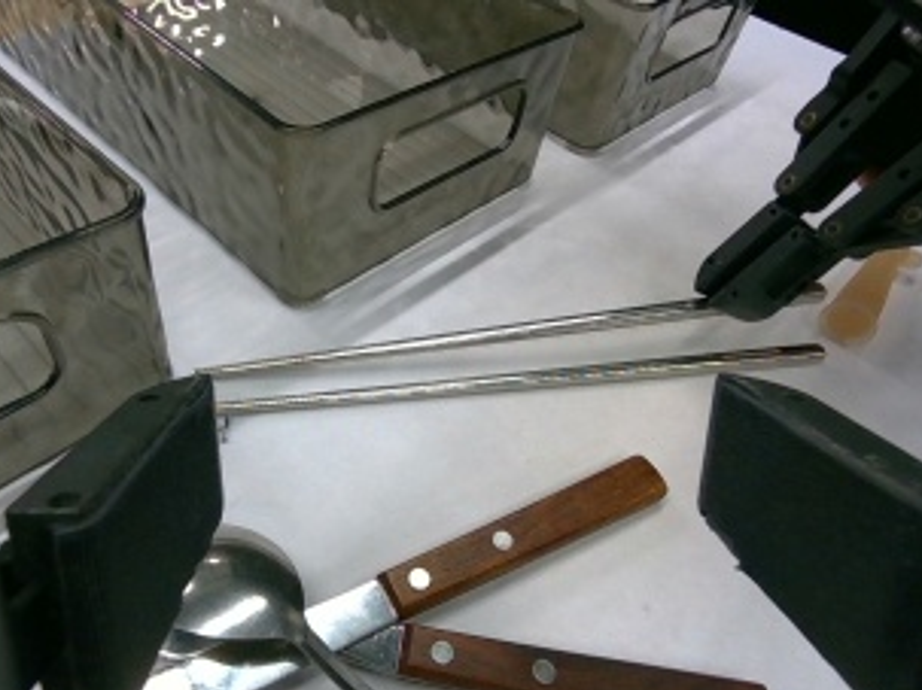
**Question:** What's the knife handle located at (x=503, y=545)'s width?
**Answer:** roughly 1.4 centimetres

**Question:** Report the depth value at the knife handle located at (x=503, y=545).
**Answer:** roughly 18.8 centimetres

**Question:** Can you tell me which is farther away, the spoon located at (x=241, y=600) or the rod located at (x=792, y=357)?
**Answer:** the rod

